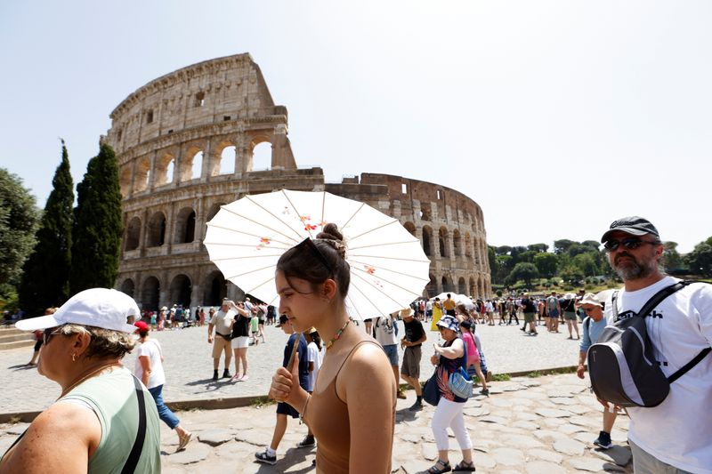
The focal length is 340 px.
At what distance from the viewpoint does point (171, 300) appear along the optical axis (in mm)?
23953

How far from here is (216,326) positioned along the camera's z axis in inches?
268

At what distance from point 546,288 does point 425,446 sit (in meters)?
85.6

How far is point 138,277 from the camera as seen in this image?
2520 centimetres

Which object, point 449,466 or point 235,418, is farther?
point 235,418

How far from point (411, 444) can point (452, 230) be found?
30192 mm

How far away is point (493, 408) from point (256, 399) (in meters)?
3.66

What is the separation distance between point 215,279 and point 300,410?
1052 inches

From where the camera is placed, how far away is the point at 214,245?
2213mm

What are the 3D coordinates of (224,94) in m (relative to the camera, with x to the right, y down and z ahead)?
(-10.65, -11.55, 27.42)

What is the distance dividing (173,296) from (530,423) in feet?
81.9

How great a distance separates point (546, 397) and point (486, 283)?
3380 cm

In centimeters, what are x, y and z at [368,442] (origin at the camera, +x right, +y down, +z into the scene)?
(4, 63, 103)

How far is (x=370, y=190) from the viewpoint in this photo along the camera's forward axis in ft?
82.1

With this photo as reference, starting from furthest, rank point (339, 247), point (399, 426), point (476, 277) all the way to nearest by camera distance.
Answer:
point (476, 277) → point (399, 426) → point (339, 247)

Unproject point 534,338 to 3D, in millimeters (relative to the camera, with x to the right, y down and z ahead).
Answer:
(6641, 3776, 12578)

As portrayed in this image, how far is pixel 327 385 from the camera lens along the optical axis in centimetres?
123

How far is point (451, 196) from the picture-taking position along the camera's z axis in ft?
111

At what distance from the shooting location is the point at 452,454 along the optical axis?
3.68 m

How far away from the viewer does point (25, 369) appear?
8320 mm

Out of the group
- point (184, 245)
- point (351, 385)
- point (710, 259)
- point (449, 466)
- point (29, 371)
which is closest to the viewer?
point (351, 385)

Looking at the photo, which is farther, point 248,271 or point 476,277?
point 476,277

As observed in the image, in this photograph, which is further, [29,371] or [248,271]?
[29,371]
